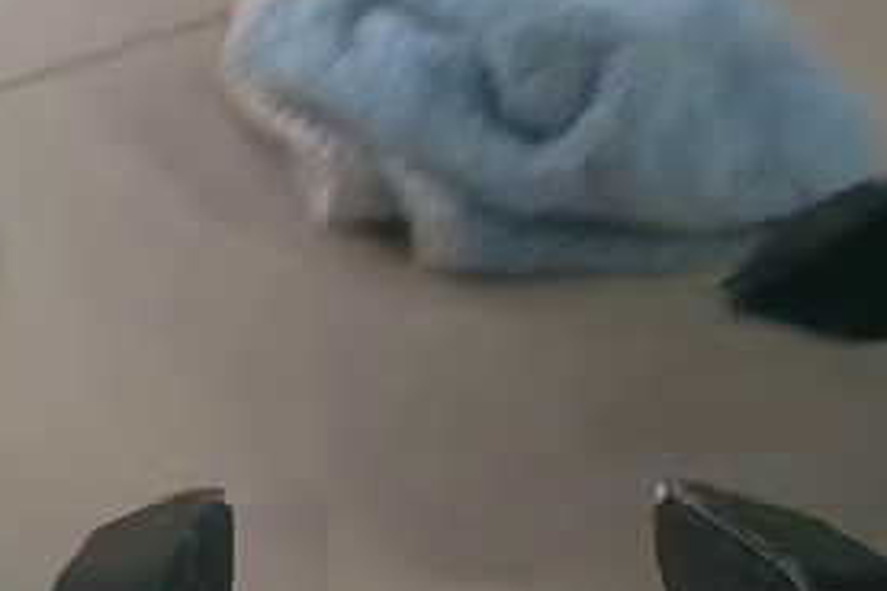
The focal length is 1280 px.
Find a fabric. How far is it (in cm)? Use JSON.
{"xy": [544, 91], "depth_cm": 26.1}
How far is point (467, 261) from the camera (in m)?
0.27
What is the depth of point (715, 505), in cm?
9.3
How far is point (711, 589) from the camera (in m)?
0.09
